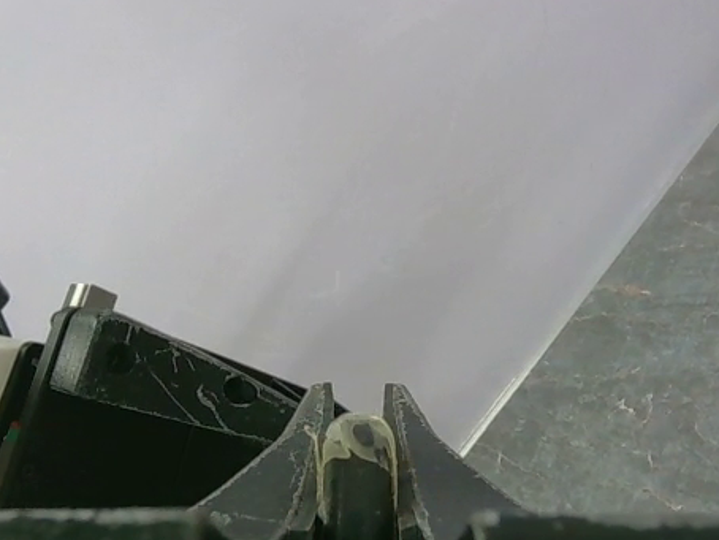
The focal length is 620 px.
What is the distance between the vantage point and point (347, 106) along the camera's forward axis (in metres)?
0.60

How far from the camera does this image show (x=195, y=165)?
22.80 inches

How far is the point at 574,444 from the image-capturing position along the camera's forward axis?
0.54 meters

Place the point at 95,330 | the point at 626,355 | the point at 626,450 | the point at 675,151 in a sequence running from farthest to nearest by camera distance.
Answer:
the point at 675,151, the point at 626,355, the point at 626,450, the point at 95,330

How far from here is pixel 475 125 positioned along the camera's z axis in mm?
640

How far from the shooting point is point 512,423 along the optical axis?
61.6 centimetres

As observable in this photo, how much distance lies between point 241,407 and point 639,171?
64.1cm

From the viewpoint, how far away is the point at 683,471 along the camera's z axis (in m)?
0.44

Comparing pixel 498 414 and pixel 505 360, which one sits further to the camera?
pixel 505 360

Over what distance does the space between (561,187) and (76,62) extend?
1.606ft

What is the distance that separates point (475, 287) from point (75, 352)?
0.57 metres

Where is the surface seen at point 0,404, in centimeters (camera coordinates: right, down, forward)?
(-8.7, 3.3, 15.0)

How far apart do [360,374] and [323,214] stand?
18.1 cm

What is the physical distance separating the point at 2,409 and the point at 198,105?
0.46 meters

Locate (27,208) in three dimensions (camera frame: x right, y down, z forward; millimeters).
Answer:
(-291, -54, 550)

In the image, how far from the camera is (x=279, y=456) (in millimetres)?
97

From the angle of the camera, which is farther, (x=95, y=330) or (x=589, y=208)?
(x=589, y=208)

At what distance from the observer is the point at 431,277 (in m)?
0.67

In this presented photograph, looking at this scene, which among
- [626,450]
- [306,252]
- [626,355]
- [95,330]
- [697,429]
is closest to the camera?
[95,330]

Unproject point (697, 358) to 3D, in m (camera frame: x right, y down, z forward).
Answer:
(0.274, 0.072, 0.489)

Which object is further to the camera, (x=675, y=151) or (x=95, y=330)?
(x=675, y=151)

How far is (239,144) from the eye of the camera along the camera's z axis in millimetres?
585

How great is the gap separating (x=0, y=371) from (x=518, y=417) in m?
0.54
